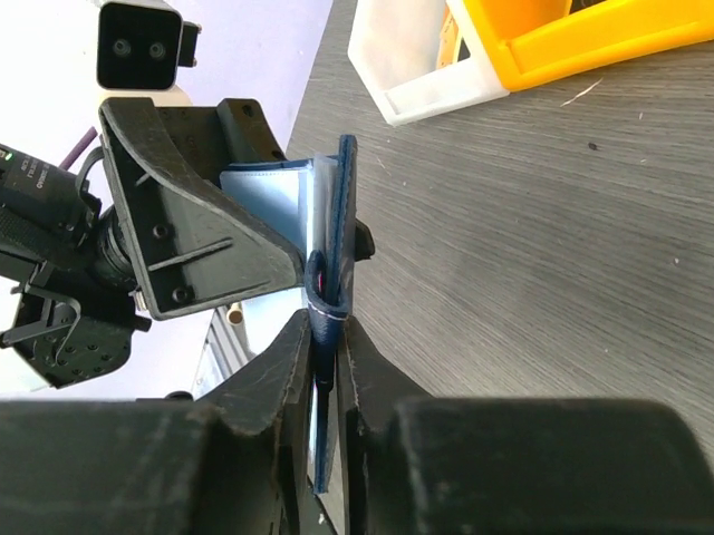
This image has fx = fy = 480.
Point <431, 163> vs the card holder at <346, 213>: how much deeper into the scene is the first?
258mm
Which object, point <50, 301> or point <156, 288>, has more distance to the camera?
point <50, 301>
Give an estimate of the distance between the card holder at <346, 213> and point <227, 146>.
136mm
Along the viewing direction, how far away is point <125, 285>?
291mm
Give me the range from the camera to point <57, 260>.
263mm
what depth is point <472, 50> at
284mm
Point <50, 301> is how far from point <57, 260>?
54mm
